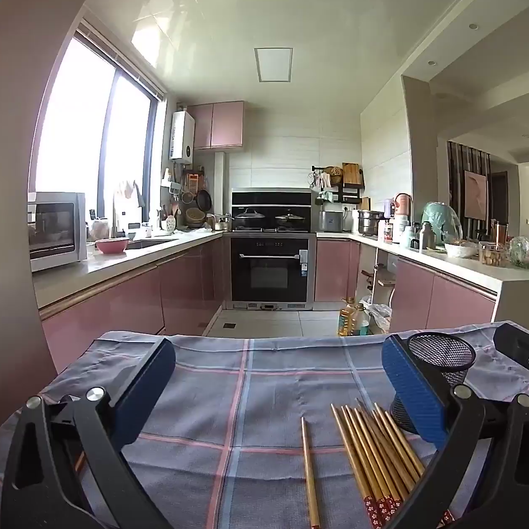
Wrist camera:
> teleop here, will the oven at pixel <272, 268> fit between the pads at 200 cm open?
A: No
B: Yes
B
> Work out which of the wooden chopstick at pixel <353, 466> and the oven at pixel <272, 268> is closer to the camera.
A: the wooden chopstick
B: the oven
A
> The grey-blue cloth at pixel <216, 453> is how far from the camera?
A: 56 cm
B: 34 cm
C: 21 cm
C
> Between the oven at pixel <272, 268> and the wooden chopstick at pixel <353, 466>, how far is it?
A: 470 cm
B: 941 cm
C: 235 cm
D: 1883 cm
C
